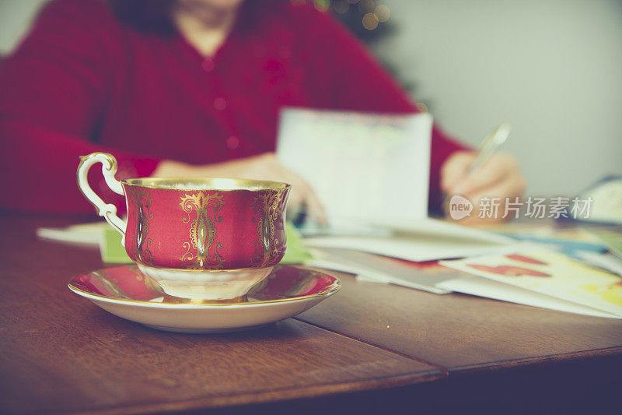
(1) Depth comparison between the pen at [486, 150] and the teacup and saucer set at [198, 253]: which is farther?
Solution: The pen lies farther out.
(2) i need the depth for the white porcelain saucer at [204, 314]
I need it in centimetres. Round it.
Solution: 43 centimetres or so.
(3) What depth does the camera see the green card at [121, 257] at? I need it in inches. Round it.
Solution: Maybe 23 inches.
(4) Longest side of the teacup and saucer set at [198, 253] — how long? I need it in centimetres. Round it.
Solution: 15 centimetres.
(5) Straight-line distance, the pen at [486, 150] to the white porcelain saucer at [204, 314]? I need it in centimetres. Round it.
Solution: It's about 49 centimetres.
